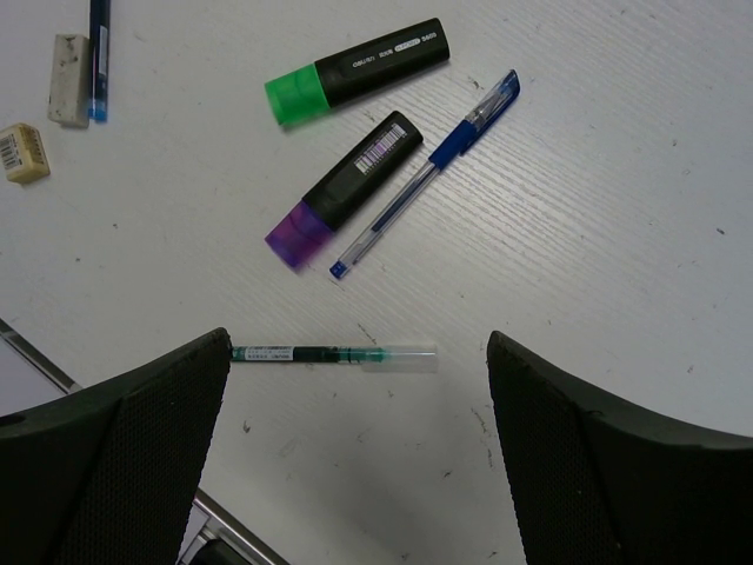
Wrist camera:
Give an estimate of the overall length of the small eraser located at (68,82). I need it in mm. Number only.
57

